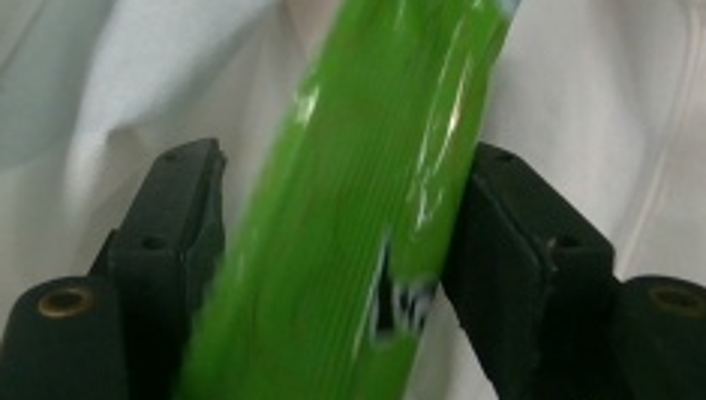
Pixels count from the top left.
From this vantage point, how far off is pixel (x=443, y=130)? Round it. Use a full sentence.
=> Measured from the camera, pixel (x=443, y=130) is 3 inches away.
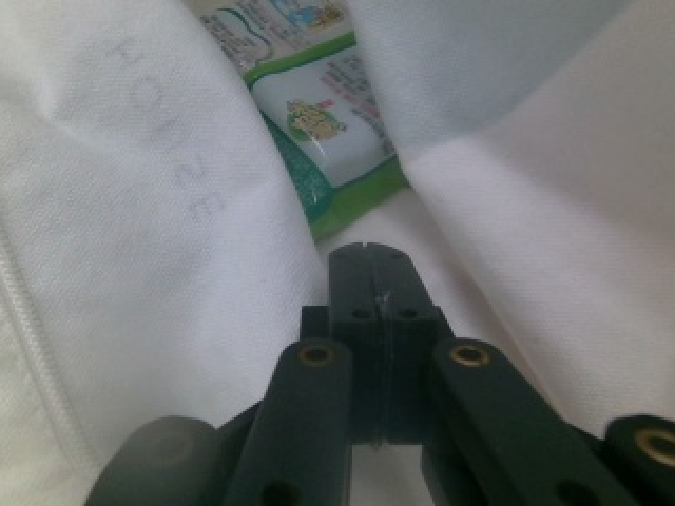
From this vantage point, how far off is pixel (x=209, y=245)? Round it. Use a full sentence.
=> Measured from the camera, pixel (x=209, y=245) is 4 inches away.
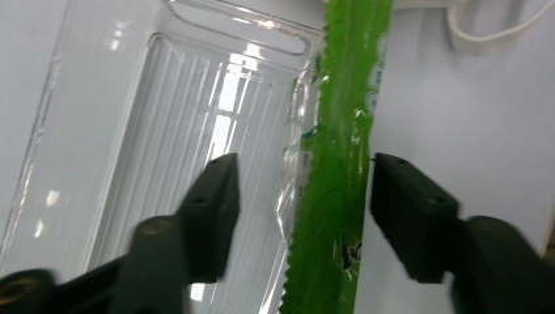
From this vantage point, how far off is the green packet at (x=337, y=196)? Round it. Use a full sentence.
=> Measured from the camera, the green packet at (x=337, y=196) is 3 inches away.
